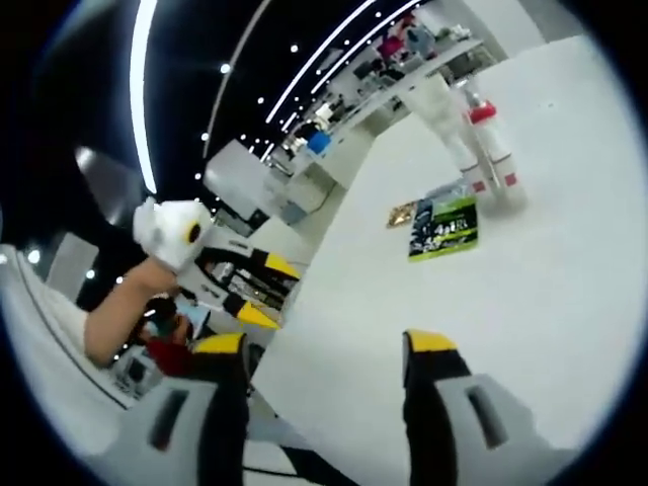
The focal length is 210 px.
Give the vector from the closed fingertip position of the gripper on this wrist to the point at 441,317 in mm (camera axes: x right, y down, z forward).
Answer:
(121, 32, 77)

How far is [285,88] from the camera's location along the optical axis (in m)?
4.089

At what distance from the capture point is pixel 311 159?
311.3 cm

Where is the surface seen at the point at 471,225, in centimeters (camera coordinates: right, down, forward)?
(20.2, -2.1, 24.4)

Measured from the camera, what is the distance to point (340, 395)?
23.0cm

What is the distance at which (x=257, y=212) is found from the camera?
4.276m

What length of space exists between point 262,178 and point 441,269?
437.0 centimetres

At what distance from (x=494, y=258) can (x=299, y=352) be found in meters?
0.364

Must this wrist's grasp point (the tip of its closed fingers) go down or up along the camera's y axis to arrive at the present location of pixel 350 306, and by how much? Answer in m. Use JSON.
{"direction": "down", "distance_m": 0.058}

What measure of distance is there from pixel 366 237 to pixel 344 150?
2.471m

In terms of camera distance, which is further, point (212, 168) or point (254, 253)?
point (212, 168)

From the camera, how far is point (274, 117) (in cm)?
445.1

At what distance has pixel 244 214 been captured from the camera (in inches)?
172.77

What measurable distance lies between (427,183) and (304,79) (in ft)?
17.826

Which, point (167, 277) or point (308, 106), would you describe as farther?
point (308, 106)

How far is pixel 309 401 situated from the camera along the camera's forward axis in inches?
10.17

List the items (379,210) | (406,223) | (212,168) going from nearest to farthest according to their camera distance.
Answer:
(406,223), (379,210), (212,168)

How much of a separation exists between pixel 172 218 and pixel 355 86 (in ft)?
17.802

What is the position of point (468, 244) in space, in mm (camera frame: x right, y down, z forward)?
(187, 5, 232)

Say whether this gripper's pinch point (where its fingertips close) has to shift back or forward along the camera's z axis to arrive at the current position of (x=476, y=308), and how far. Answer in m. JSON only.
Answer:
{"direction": "forward", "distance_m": 0.046}

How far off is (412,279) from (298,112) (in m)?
5.357

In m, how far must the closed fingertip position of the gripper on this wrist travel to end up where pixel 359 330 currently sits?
0.189

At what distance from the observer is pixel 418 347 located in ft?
0.275

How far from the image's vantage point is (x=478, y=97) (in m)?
0.148

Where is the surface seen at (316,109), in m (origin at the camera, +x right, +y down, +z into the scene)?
(-0.221, -3.224, 4.526)

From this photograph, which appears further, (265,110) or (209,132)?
(265,110)

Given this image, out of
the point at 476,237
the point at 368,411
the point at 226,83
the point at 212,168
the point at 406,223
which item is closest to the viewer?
the point at 368,411
